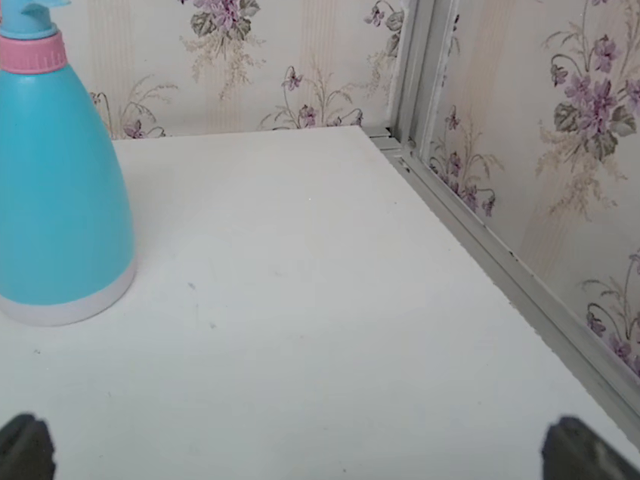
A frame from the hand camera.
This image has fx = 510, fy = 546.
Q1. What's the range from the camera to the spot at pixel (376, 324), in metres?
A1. 0.327 m.

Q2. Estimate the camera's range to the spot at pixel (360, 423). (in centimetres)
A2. 27.4 cm.

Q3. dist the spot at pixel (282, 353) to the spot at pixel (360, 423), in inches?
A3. 2.2 in.

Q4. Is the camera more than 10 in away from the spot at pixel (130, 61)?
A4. Yes.

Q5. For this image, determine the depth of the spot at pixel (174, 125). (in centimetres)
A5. 52.3 cm.

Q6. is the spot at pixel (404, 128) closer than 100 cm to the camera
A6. Yes.

